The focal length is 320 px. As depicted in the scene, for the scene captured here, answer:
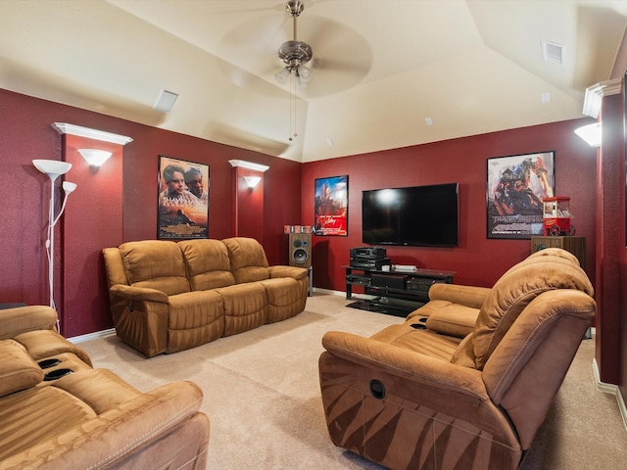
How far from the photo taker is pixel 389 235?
5293mm

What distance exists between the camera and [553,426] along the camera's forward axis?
1994 mm

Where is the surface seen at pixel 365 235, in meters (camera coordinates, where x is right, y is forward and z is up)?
(0.92, 5.59, -0.01)

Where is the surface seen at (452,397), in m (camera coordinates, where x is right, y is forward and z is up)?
(0.57, 1.31, -0.67)

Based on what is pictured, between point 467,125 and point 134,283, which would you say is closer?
point 134,283

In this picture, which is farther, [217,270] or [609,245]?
[217,270]

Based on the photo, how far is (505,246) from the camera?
4.38 meters

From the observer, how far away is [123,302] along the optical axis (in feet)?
10.8

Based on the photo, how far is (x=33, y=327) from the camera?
2217mm

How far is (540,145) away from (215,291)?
177 inches

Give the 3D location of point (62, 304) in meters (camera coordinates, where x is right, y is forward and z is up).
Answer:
(-2.72, 3.43, -0.75)

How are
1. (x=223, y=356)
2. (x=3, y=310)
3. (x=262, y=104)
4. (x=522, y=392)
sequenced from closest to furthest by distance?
1. (x=522, y=392)
2. (x=3, y=310)
3. (x=223, y=356)
4. (x=262, y=104)

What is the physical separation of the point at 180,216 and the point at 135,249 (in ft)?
3.28

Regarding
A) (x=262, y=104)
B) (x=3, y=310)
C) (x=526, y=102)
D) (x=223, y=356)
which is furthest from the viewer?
(x=262, y=104)

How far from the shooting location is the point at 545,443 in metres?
1.83

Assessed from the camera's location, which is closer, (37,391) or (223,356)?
(37,391)

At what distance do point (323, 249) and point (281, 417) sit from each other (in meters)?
4.37

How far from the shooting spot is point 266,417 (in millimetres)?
2076

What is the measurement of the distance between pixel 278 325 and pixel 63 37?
3.73 meters

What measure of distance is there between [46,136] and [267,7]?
2.65m

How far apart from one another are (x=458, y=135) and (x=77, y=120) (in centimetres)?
497

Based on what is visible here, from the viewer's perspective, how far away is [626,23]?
2127 mm

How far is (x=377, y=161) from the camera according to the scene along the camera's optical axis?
18.4ft
